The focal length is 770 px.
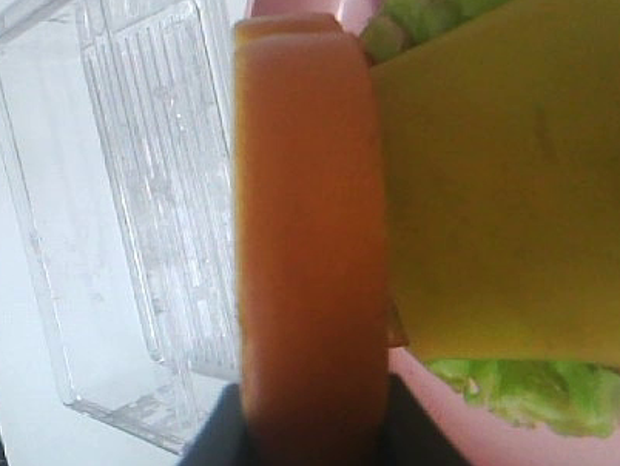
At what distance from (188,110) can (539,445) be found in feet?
0.650

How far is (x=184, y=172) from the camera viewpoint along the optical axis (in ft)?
1.152

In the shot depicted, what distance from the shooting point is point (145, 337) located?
422 millimetres

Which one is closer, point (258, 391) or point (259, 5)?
point (258, 391)

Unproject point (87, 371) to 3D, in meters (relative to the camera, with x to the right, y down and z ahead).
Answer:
(-0.120, 0.074, 0.414)

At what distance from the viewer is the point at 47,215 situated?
0.410 metres

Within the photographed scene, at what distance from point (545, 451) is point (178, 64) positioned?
0.702 feet

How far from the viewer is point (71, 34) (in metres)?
0.394

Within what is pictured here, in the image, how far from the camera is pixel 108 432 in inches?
19.78

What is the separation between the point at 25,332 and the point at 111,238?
209mm

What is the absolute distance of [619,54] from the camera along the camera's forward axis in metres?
0.146

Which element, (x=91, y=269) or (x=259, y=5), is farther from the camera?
(x=91, y=269)

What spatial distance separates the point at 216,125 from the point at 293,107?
232 mm

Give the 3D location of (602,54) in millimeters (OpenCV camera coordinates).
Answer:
(55, -34, 148)

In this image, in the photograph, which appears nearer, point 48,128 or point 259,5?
point 259,5

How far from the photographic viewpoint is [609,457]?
0.684ft

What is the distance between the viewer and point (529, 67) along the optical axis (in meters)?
0.159

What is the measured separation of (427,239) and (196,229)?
188mm

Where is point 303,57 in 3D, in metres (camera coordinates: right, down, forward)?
(-0.001, -0.023, 0.100)

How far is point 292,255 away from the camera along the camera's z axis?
0.093m

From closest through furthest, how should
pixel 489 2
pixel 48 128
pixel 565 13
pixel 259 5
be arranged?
1. pixel 565 13
2. pixel 489 2
3. pixel 259 5
4. pixel 48 128

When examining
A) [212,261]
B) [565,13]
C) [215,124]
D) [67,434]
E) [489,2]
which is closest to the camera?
[565,13]

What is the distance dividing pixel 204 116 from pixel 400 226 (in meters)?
0.161
